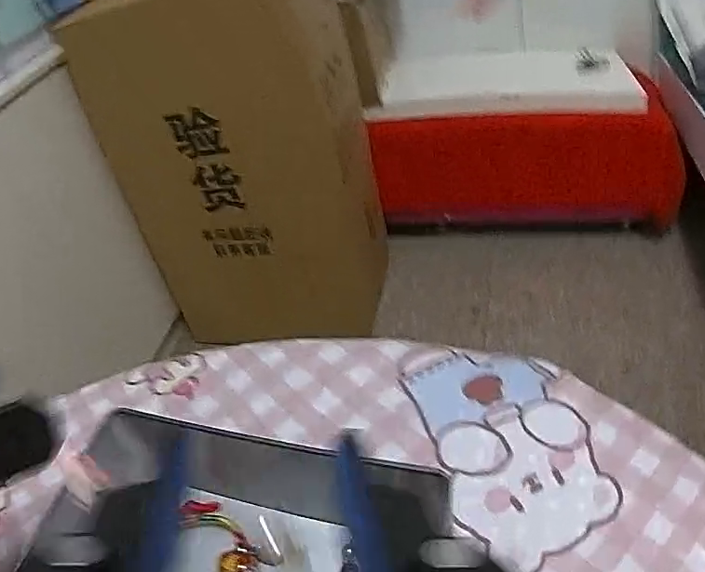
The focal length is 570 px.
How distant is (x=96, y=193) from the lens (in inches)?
41.02

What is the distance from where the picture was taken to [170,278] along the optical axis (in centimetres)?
125.2

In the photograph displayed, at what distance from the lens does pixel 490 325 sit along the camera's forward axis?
4.159 ft

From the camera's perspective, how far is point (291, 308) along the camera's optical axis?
1.24 meters

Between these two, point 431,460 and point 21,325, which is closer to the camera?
point 431,460

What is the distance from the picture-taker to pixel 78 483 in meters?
0.20

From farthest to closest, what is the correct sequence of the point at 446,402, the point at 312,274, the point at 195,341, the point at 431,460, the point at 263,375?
the point at 195,341, the point at 312,274, the point at 263,375, the point at 446,402, the point at 431,460

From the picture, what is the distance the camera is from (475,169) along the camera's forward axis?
4.325 ft

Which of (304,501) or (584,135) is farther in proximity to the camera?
(584,135)

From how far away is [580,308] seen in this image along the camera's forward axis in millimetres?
1249

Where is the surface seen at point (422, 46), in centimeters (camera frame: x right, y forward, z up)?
(21.0, 149.4, 65.7)

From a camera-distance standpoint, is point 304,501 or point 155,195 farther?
point 155,195

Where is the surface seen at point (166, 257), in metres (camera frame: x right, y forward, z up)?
(-0.403, 1.208, 0.065)

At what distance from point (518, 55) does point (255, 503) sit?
4.779 feet

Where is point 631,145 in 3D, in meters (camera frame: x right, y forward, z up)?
(0.652, 1.188, 0.319)

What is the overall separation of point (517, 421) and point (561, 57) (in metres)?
1.38

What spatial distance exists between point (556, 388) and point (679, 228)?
4.508 ft

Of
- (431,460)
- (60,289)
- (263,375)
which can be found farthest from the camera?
(60,289)

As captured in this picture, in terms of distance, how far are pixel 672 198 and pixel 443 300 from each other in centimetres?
64.4

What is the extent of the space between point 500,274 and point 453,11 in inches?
27.85

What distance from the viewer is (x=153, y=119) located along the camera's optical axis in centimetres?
96.8

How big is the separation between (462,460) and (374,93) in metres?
1.18

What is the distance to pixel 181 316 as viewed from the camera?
1373mm
